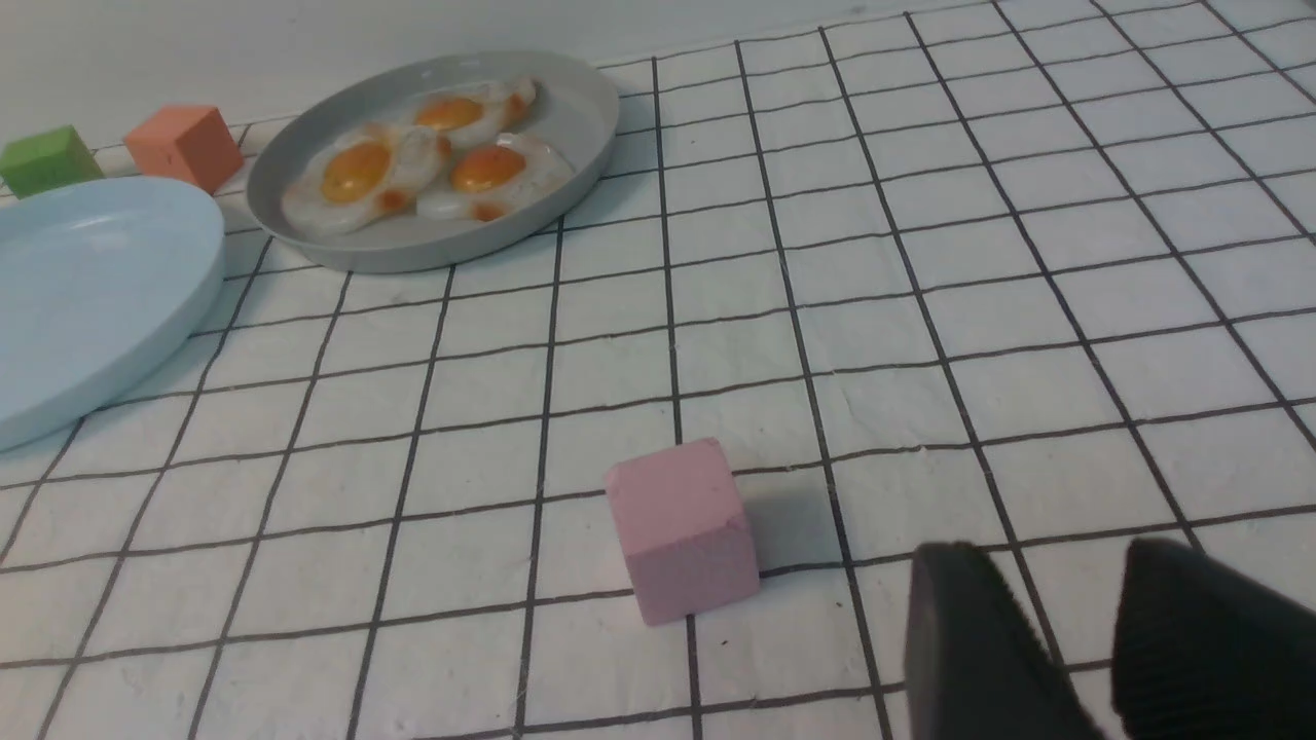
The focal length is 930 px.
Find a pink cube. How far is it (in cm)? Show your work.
Position in the image: (681, 529)
Opposite edges: (659, 451), (707, 611)
Apparent size = sqrt((707 - 659)**2 + (611 - 451)**2) = 167 px
Real size ~ 4.8 cm
Distance = focal length * real size / apparent size = 930 * 4.8 / 167 = 26.7 cm
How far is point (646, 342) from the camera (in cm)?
36.1
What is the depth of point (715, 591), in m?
0.264
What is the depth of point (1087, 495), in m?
0.280
